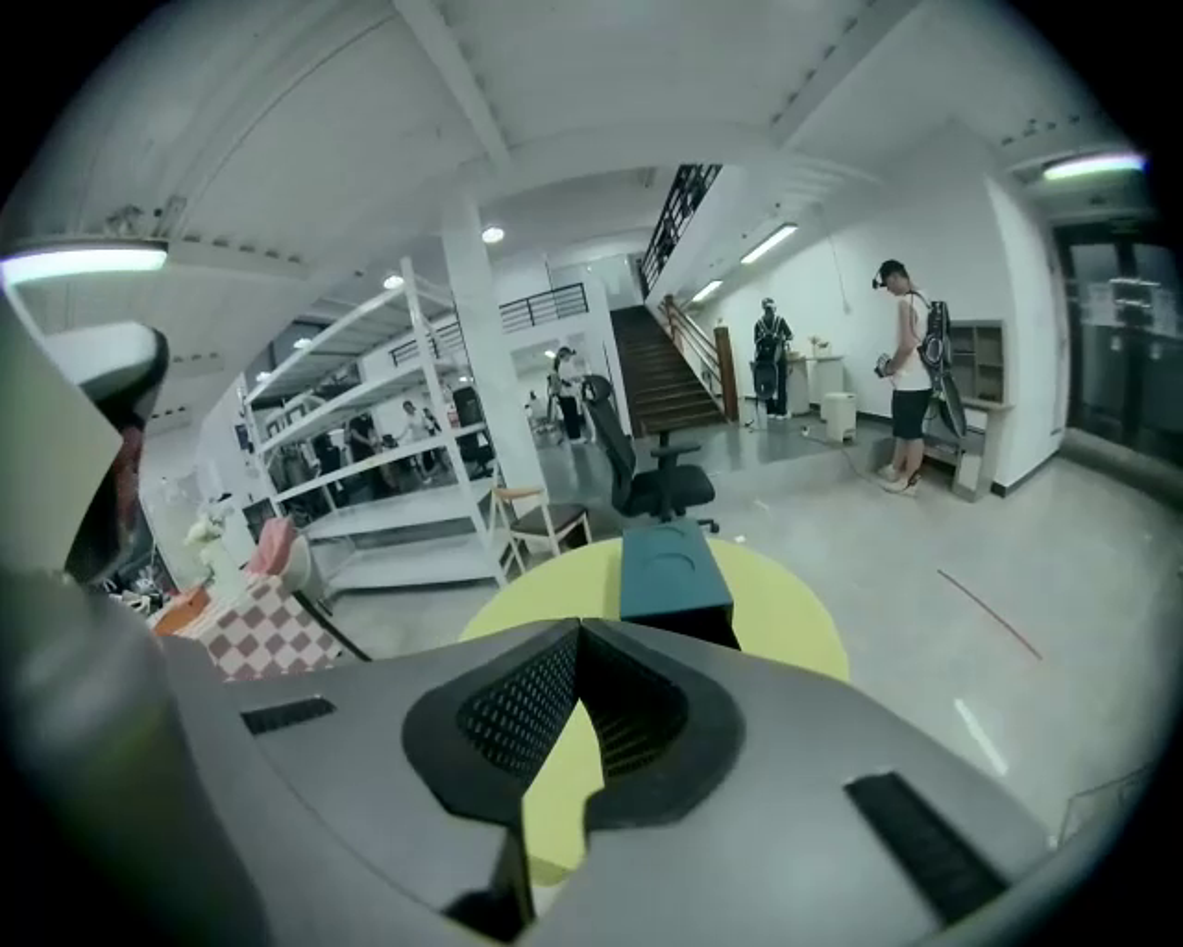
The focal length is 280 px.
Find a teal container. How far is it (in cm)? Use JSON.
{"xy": [671, 568], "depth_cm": 40.7}
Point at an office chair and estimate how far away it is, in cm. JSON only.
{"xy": [647, 483], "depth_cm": 158.7}
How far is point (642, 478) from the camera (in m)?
1.674
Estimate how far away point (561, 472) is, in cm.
283.9
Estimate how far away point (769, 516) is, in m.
1.723
